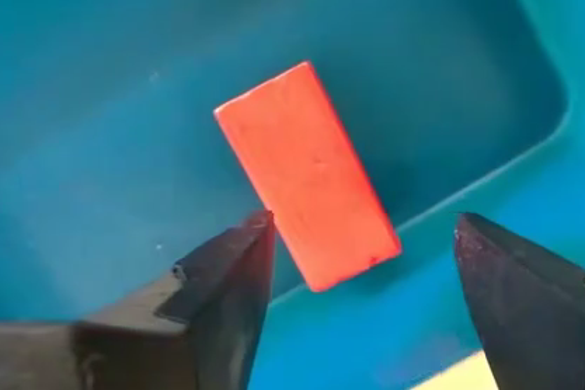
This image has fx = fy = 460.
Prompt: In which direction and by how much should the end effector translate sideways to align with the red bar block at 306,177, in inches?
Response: left by 0.7

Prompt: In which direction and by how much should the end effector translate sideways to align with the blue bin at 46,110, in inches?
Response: left by 4.2

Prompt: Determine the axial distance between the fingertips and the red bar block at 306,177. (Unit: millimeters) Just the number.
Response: 20

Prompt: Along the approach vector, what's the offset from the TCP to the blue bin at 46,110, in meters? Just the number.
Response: 0.053

